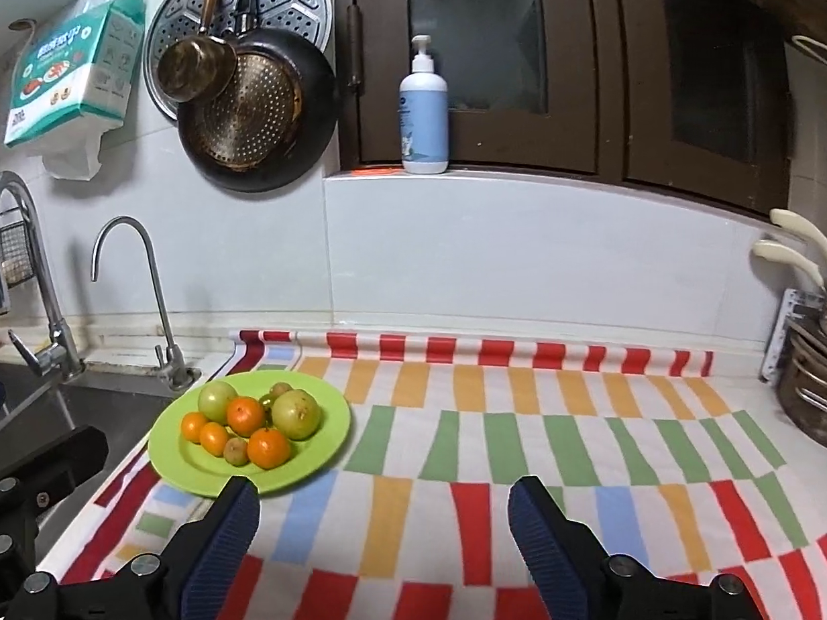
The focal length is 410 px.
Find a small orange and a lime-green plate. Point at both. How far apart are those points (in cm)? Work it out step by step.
Small orange: pixel (267, 446), depth ≈ 35.5 cm
Lime-green plate: pixel (185, 464), depth ≈ 36.2 cm
Difference in the image plane ≈ 9.2 cm
Depth difference = 36.2 - 35.5 = 0.7 cm
Total distance = √(difference in the image plane² + depth difference²) = √(9.2² + 0.7²) = 9.2 cm
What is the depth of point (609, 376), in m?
0.51
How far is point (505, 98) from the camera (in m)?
0.46
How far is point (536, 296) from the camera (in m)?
0.51
